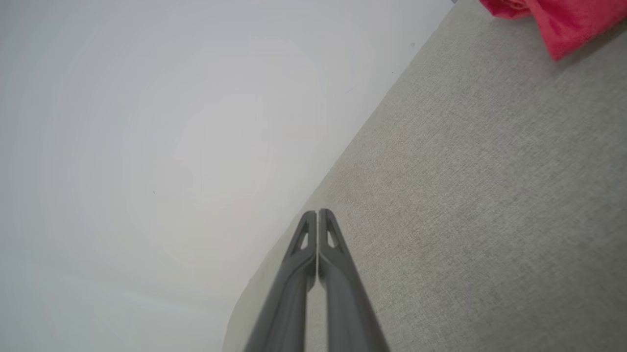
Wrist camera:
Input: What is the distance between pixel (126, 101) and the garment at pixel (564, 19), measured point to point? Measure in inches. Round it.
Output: 27
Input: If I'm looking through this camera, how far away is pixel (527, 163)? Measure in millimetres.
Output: 156
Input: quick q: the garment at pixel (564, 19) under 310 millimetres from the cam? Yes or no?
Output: Yes.
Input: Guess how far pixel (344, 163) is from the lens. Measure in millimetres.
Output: 406
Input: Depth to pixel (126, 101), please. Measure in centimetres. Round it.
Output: 52
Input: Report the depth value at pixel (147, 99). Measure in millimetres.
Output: 525
